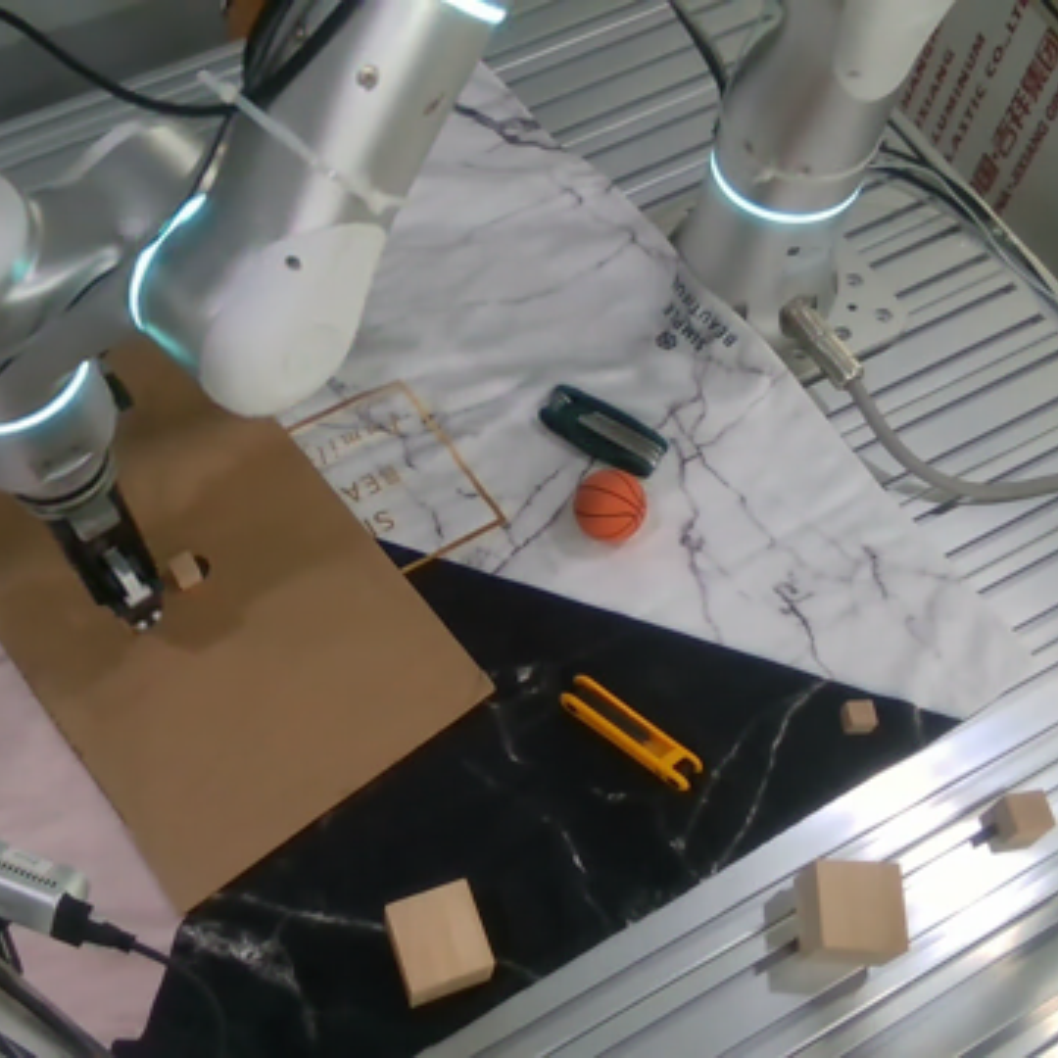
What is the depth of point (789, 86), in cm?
98.0
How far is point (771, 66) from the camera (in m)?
0.98
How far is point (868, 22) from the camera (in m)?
0.89
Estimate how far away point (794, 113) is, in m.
0.99
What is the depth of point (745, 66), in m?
1.02
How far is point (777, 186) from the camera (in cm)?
105.4
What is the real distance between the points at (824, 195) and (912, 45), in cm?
14.2
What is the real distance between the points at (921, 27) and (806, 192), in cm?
15.6
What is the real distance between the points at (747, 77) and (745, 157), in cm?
6.2
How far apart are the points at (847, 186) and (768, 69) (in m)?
0.13
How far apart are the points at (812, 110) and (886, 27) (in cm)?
9.4
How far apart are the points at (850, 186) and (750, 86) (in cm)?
12.3
